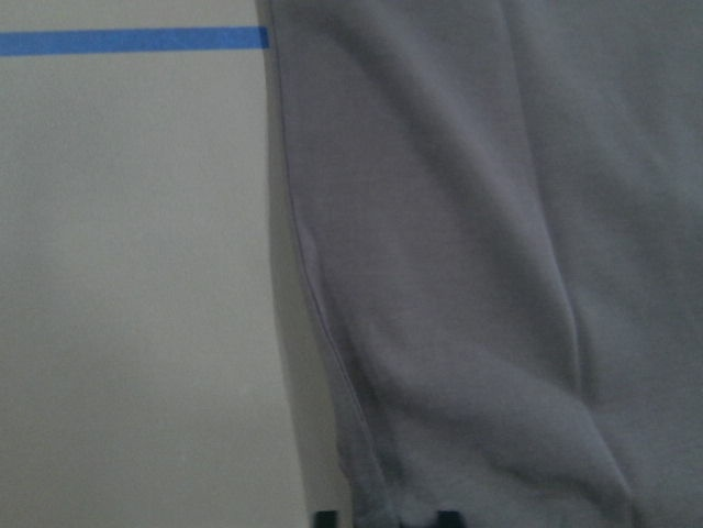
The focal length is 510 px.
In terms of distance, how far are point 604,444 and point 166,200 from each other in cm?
18.6

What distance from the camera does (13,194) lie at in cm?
18.4

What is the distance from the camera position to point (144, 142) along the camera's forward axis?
0.193 metres

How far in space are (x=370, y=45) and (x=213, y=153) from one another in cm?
7.9

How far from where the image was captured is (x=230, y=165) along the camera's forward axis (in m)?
0.195

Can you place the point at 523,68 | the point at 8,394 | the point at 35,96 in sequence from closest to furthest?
the point at 8,394 < the point at 35,96 < the point at 523,68

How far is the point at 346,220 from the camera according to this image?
0.195m

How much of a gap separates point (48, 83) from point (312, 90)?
10.0cm

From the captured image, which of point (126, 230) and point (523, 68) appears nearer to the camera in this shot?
point (126, 230)

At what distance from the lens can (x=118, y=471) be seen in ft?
0.558

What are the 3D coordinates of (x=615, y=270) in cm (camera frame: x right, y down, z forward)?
(10.5, 0.1, 20.3)

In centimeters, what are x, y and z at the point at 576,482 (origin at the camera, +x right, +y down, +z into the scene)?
(8.1, 7.8, 18.5)

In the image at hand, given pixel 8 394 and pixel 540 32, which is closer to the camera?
pixel 8 394

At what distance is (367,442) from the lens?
17.9cm

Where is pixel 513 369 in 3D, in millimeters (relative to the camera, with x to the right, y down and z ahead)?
(60, 38, 190)

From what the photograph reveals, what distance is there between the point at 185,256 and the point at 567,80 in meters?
0.174

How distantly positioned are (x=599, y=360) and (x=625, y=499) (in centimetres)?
5.1

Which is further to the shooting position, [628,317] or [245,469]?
[628,317]

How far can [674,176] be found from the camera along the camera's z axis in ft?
0.699

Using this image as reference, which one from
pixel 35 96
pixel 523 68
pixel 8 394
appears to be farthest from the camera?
pixel 523 68

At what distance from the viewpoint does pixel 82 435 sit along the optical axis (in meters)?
0.171

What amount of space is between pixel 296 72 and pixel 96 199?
0.091 metres

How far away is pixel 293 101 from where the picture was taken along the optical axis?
0.203m
